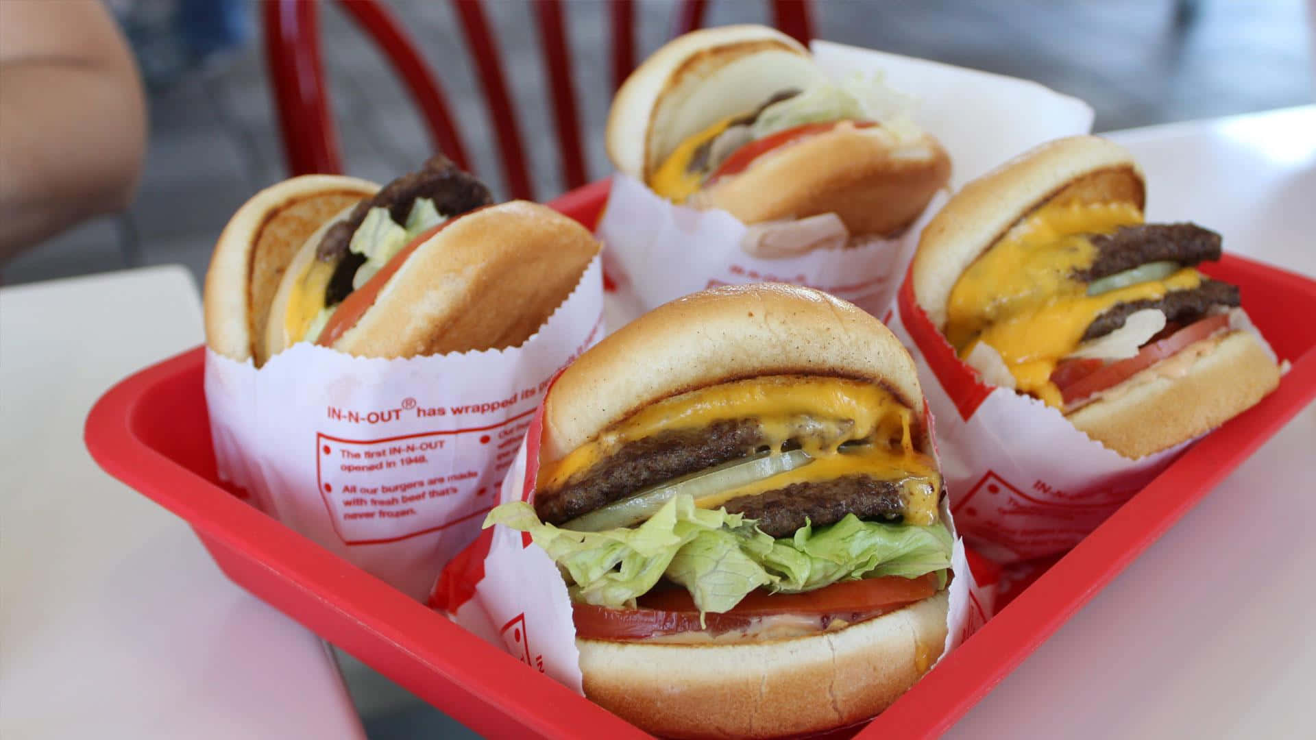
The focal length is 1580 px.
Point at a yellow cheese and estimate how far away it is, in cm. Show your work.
Location: (783, 423)
Opposite edges: (543, 466), (929, 458)
Size in pixels = √((929 - 543)² + (466 - 458)²) = 386 px
Real size ≈ 10.4 cm
Distance from the camera = focal length · real size / size in pixels = 1580 · 10.4 / 386 = 42.6 cm
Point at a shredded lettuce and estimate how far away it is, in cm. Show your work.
Location: (725, 553)
Opposite edges: (484, 521), (946, 553)
Size in pixels = √((946 - 484)² + (553 - 521)²) = 463 px
Real size ≈ 12.0 cm
Distance from the camera = focal length · real size / size in pixels = 1580 · 12.0 / 463 = 41.0 cm
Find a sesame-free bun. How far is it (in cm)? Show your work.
Location: (722, 354)
Opposite edges: (553, 386), (885, 328)
Size in pixels = √((885 - 553)² + (386 - 328)²) = 337 px
Real size ≈ 8.9 cm
Distance from the camera = focal length · real size / size in pixels = 1580 · 8.9 / 337 = 41.7 cm
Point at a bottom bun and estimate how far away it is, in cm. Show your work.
Location: (766, 678)
Opposite edges: (590, 697), (940, 655)
Size in pixels = √((940 - 590)² + (697 - 655)²) = 353 px
Real size ≈ 9.1 cm
Distance from the camera = focal length · real size / size in pixels = 1580 · 9.1 / 353 = 40.7 cm
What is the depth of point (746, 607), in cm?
41.5
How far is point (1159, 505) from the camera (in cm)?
46.1
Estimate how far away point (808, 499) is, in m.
0.421
